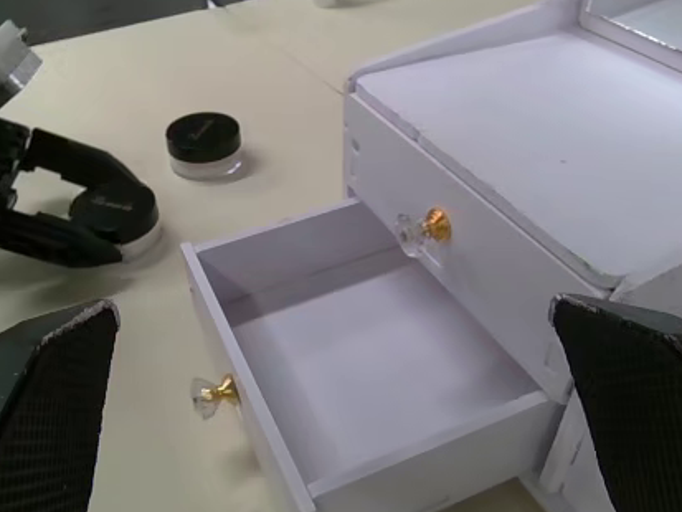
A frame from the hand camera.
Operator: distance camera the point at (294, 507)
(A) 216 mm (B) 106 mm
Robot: A
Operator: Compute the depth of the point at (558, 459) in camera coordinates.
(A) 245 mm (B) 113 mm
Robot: A
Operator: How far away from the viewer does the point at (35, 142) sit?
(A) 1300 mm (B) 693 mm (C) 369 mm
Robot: C
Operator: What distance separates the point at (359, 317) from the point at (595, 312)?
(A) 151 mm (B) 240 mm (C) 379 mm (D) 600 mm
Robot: B
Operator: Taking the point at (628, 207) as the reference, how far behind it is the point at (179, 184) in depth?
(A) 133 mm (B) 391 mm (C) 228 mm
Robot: C
